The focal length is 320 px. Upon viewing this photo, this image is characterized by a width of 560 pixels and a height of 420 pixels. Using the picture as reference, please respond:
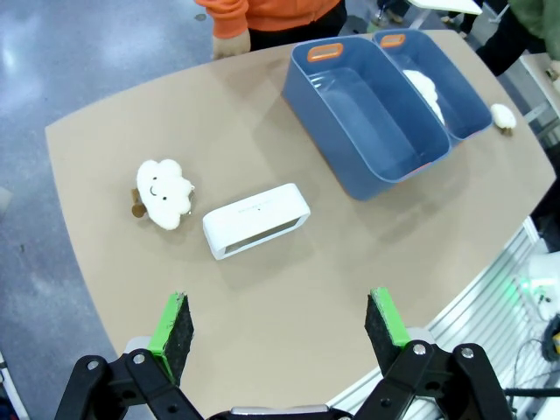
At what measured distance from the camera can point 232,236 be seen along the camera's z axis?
0.374m

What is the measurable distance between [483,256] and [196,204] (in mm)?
549

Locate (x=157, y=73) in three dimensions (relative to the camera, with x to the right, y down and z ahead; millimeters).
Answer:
(-689, -791, 1574)

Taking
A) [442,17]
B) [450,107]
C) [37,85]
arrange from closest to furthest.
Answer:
[450,107] → [37,85] → [442,17]

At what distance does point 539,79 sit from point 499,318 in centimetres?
130.7

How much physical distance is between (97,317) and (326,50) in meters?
1.295

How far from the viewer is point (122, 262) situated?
399mm

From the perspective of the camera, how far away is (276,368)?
0.400 metres

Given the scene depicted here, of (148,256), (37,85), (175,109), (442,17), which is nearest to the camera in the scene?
(148,256)

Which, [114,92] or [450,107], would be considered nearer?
[450,107]

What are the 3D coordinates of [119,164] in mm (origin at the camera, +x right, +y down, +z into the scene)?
(-246, -78, 441)

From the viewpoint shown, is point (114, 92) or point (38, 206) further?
point (114, 92)

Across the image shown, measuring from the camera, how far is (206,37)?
1734mm

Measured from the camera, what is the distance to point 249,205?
1.282 ft

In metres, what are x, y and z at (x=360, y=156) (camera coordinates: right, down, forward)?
(0.112, -0.082, 0.430)

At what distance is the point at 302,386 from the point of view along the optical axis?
0.398 metres

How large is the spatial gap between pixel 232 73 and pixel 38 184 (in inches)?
52.14

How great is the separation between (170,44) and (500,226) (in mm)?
1900

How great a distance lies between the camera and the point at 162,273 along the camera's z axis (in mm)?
407

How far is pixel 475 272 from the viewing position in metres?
0.528

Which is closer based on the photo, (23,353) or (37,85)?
(23,353)

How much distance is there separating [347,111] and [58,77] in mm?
1796

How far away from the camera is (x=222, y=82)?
529mm
